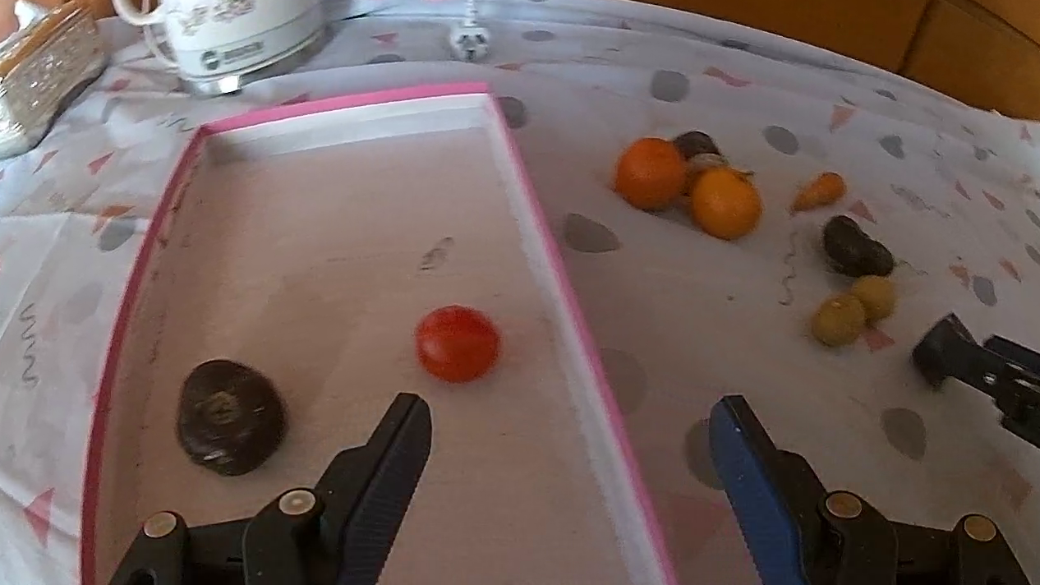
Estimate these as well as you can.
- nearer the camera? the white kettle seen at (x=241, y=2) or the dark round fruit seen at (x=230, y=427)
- Comparing the white kettle seen at (x=241, y=2) with the dark round fruit seen at (x=230, y=427), the nearer to the camera is the dark round fruit.
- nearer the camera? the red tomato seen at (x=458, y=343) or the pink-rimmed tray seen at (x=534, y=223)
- Comparing the red tomato seen at (x=458, y=343) with the pink-rimmed tray seen at (x=534, y=223), the nearer to the camera is the red tomato.
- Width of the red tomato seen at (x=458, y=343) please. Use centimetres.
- The red tomato seen at (x=458, y=343) is approximately 3.1 centimetres in width.
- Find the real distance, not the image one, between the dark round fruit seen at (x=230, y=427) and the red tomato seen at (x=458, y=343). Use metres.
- Going straight from the dark round fruit seen at (x=230, y=427) to the red tomato seen at (x=458, y=343) covers 0.087 metres.
